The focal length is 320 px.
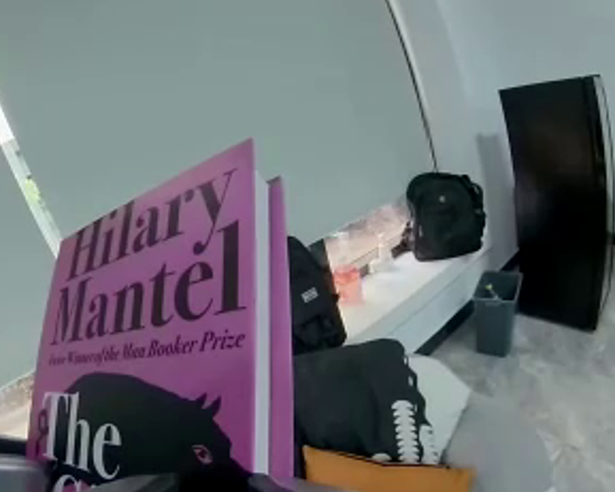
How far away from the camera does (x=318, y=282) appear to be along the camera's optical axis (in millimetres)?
1093

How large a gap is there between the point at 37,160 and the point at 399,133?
150.1 cm

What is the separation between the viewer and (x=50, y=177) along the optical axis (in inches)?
27.26

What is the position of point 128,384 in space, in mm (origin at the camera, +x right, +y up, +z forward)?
(-71, -56, 109)

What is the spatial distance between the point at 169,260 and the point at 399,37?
1.906 m

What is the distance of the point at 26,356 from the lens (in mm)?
639

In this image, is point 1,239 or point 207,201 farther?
point 1,239

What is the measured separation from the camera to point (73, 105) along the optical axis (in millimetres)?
722

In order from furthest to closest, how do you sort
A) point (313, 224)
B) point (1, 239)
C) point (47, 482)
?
point (313, 224)
point (1, 239)
point (47, 482)

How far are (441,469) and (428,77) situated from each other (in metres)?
1.707

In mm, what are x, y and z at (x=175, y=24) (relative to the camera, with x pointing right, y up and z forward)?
(-364, 719, 895)

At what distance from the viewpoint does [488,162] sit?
1.731 metres

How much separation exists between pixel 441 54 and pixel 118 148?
60.85 inches

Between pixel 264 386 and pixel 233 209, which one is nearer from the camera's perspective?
pixel 264 386

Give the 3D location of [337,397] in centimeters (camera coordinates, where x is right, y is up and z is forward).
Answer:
(8.7, -36.6, 75.3)

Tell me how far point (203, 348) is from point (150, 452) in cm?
4.8

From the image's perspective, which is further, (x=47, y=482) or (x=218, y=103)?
(x=218, y=103)

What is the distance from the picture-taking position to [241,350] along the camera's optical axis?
0.108 meters

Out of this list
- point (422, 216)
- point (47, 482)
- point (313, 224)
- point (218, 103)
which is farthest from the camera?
point (422, 216)

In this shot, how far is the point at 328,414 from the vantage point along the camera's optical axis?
2.402 ft

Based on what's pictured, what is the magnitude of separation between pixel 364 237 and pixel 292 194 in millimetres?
504

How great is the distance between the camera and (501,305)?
129.9 cm

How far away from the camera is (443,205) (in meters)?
1.549
